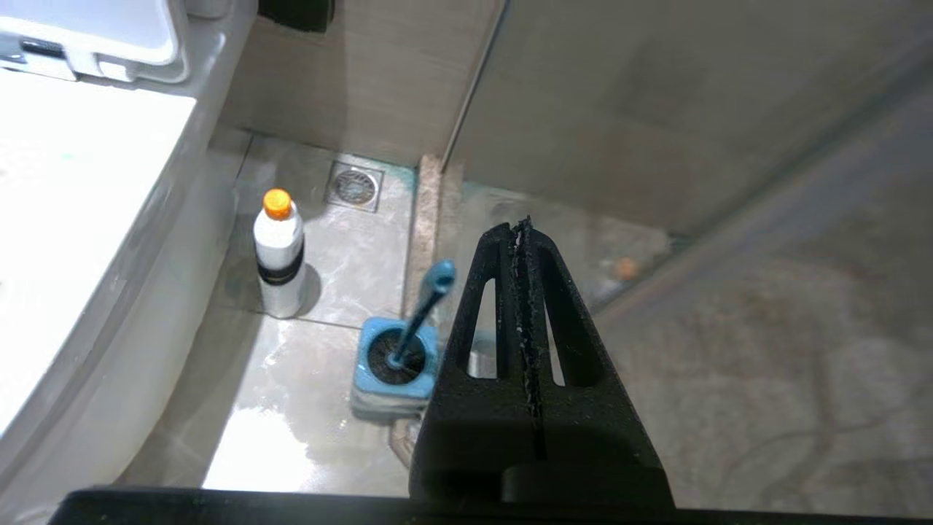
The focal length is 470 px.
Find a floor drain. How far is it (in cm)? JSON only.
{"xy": [354, 184], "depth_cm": 91.9}
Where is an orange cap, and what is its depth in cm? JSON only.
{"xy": [277, 201], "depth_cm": 54.0}
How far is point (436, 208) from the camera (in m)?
0.905
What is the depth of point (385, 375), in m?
0.601
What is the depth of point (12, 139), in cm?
35.0
